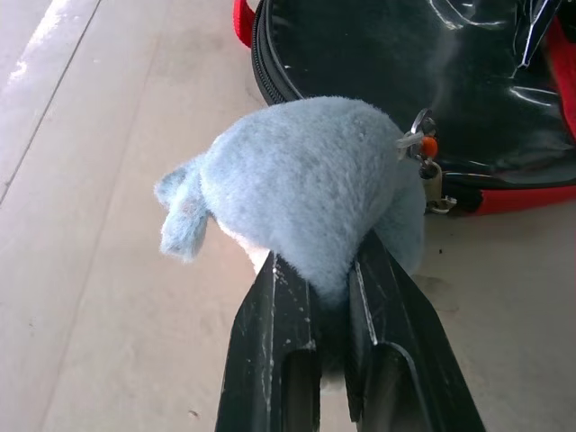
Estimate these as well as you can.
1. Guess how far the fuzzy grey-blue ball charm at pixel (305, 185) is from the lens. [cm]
7.0
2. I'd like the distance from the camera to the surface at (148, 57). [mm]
193
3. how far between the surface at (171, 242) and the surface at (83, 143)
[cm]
10.3
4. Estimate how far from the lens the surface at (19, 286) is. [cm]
12.8
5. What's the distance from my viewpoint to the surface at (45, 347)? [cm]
11.8
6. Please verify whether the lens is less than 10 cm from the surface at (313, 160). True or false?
True.
